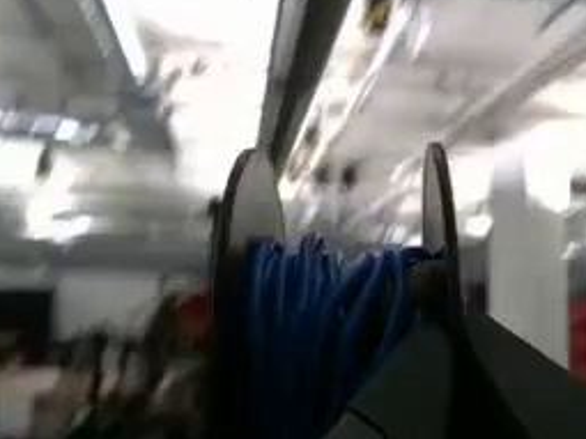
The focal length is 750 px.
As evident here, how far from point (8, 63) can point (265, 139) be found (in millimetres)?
1796

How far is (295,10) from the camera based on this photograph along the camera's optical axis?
2.248m

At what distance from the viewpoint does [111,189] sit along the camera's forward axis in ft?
16.827

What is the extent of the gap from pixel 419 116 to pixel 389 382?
18.235 feet

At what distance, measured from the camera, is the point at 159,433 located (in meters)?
3.361

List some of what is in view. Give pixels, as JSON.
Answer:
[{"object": "spool", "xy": [327, 341]}]

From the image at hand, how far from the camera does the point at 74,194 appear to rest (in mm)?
5113

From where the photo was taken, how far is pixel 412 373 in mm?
82

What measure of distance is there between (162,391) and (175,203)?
173.9cm

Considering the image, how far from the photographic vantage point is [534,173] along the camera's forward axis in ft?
15.999

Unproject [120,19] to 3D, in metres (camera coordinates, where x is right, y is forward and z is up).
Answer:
(-0.847, 3.865, 1.003)

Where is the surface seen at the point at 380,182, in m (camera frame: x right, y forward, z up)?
(0.670, 5.579, 0.277)

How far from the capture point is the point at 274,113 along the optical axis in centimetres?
348.0

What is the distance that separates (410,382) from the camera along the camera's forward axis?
80mm
